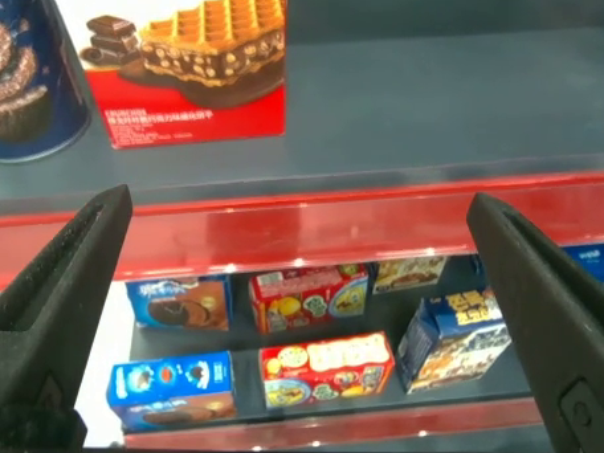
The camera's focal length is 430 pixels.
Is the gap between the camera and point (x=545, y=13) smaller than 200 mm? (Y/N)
N.
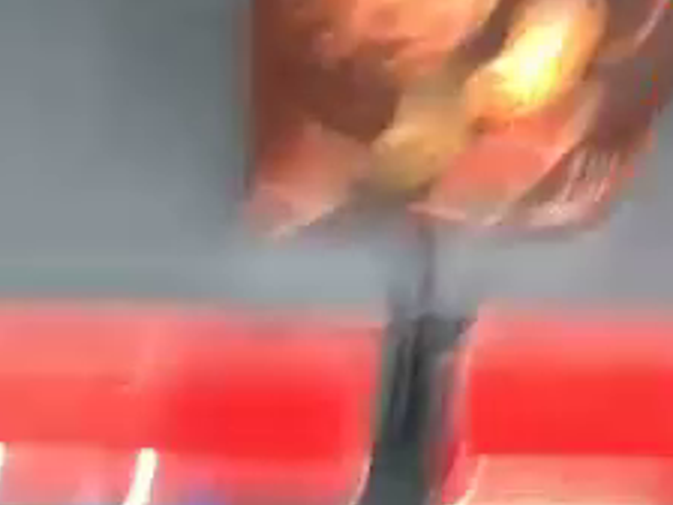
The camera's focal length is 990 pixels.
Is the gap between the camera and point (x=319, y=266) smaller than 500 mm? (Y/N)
Y.
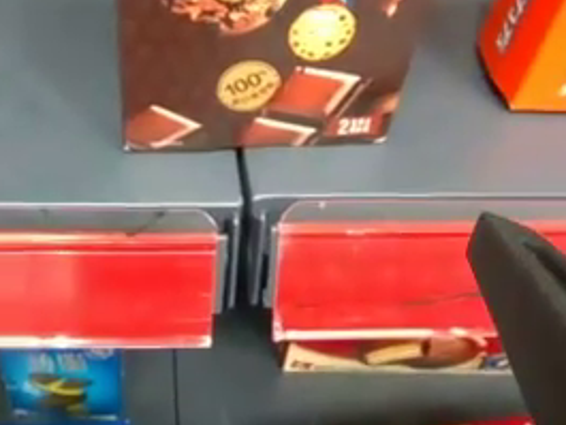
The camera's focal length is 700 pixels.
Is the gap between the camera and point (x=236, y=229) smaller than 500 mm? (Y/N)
Y.
